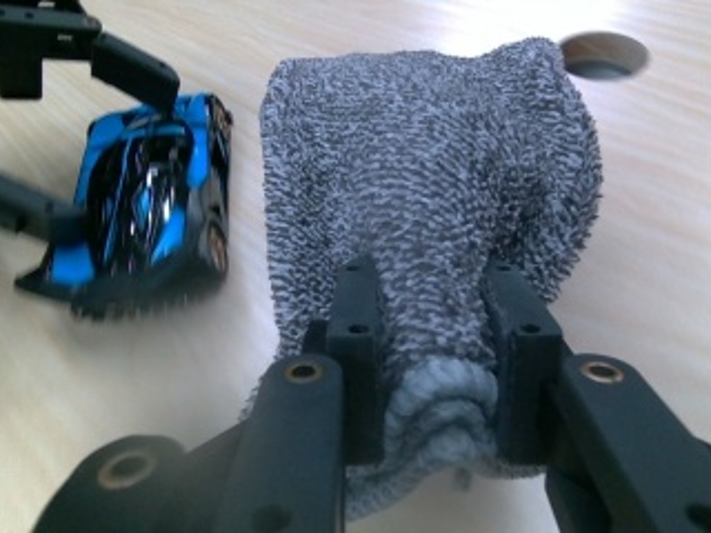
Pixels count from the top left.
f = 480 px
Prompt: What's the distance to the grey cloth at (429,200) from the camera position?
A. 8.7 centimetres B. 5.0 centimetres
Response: A

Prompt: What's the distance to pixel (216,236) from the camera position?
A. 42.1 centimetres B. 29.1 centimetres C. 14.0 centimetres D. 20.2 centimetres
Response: D

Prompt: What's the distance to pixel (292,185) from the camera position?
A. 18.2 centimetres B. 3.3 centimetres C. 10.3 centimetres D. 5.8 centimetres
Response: C

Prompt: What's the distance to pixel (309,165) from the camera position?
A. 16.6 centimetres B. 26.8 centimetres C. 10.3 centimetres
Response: C

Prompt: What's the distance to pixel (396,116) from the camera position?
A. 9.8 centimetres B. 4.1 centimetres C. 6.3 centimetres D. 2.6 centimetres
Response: A

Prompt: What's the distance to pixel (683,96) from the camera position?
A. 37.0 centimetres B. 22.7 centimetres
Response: B

